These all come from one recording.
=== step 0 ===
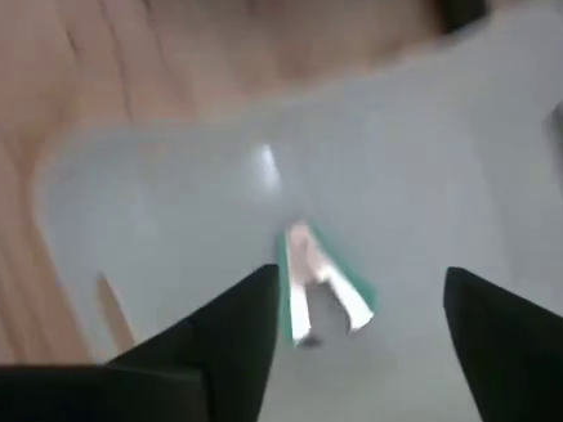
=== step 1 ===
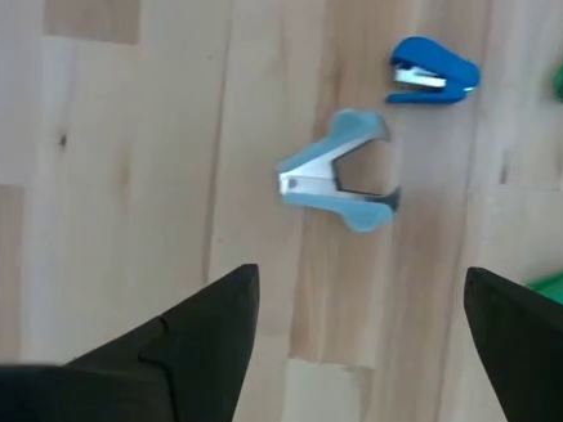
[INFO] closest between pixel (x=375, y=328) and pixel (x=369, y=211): Pixel (x=369, y=211).
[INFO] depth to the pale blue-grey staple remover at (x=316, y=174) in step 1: 18.7 cm.
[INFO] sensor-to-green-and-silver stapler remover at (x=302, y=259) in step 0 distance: 20.2 cm.
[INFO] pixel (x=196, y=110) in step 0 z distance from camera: 20.3 cm.
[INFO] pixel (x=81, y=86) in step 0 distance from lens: 19.6 cm.
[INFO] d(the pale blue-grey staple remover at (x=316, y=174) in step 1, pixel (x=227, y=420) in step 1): 12.1 cm.
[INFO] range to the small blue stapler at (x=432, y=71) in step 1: 17.6 cm.
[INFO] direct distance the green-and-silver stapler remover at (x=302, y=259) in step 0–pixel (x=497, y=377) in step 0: 13.2 cm.
